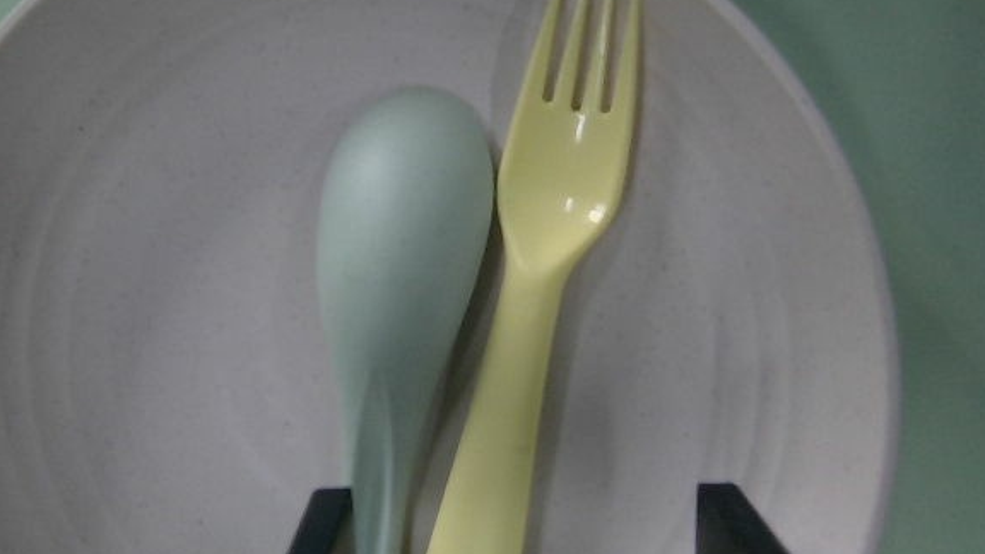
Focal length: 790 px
L/R offset to the fork from the tips? Use metres. Roughly is fine.
The left/right displacement of the fork relative to the tool tip is 0.01 m to the right.

need to line up on the plate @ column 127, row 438, how much each way
Use metres. Roughly is fine.
Lining up the fingers on the plate means moving them 0.09 m to the left and 0.01 m up.

Along the approach axis only, how far from the fingertips to the plate? Use metres. Roughly is fine.
Projected onto the approach axis, the distance from the fingertips to the plate comes to 0.02 m.

wrist view, how much up or down to line the jaws with the fork? Use metres. Roughly is fine.
For the arm to point straight at the fork, its up/down shift in the gripper's own frame is 0.08 m up.

Distance from the jaw tips to the fork along the approach axis? Use metres. Roughly is fine.
The axial distance from the jaws to the fork is 0.01 m.

